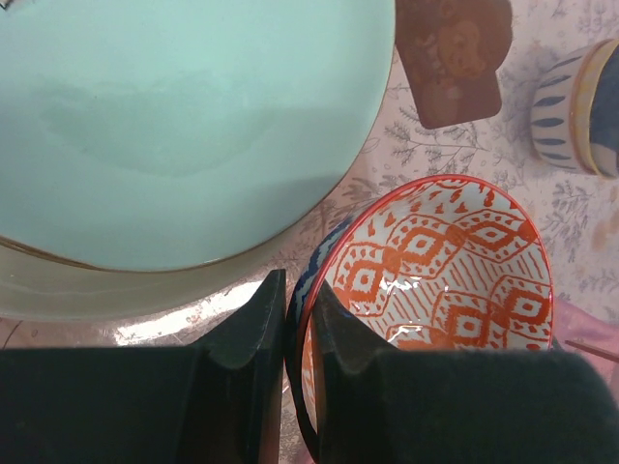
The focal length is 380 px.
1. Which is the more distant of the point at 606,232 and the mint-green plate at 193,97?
the point at 606,232
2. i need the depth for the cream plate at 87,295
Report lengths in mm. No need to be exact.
about 142 mm
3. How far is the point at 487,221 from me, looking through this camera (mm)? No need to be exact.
about 153 mm
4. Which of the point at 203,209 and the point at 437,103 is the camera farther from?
the point at 437,103
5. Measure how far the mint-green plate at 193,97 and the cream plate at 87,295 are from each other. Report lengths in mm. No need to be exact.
about 84 mm
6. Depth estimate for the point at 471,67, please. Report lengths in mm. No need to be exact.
about 186 mm
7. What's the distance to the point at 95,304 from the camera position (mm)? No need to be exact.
about 144 mm
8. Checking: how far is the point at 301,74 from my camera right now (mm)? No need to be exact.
about 154 mm
